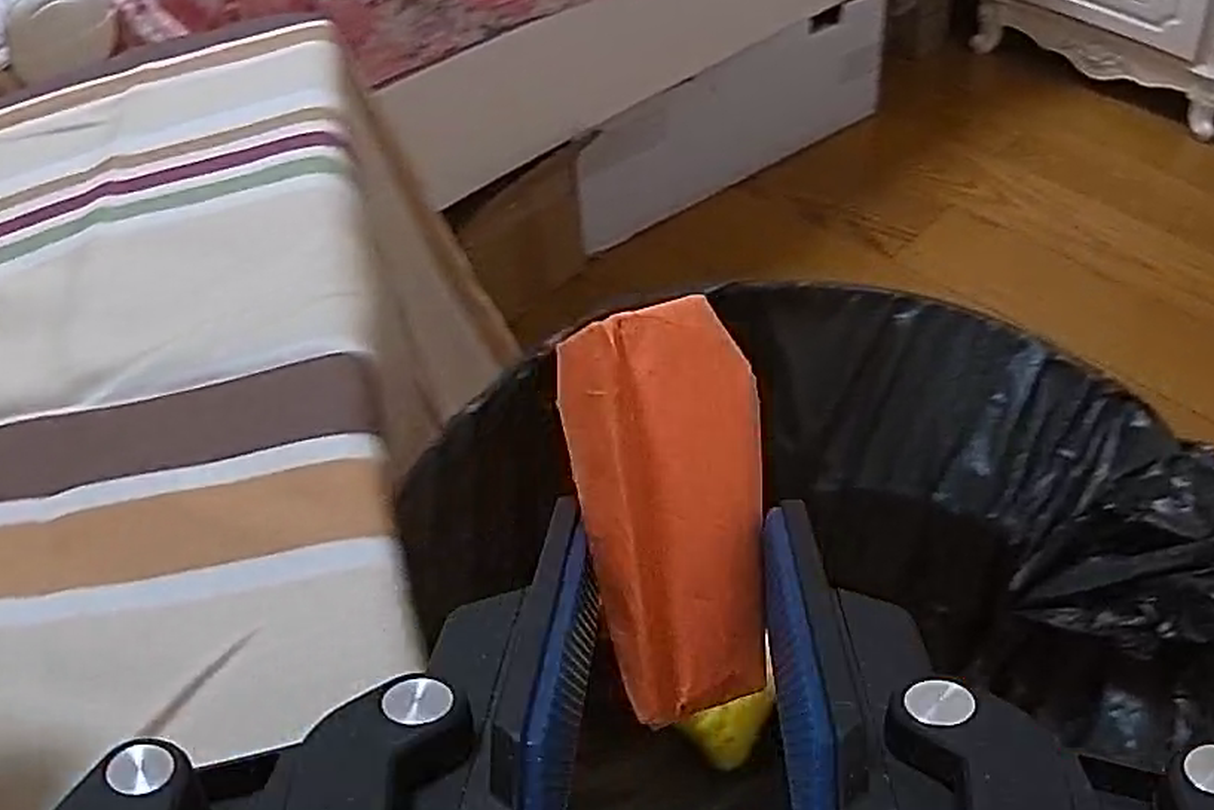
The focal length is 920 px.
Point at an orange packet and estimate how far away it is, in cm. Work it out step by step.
Position in the image: (660, 413)
Edges: (638, 311), (722, 703)
Apparent size = sqrt((722 - 638)**2 + (703 - 311)**2) = 401 px
Actual size ~ 5.1 cm
Distance = focal length * actual size / apparent size = 920 * 5.1 / 401 = 11.7 cm
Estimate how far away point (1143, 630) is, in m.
0.25
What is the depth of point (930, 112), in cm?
158.3
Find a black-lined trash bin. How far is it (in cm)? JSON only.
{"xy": [1097, 568], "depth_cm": 26.7}
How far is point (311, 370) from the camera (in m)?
0.22
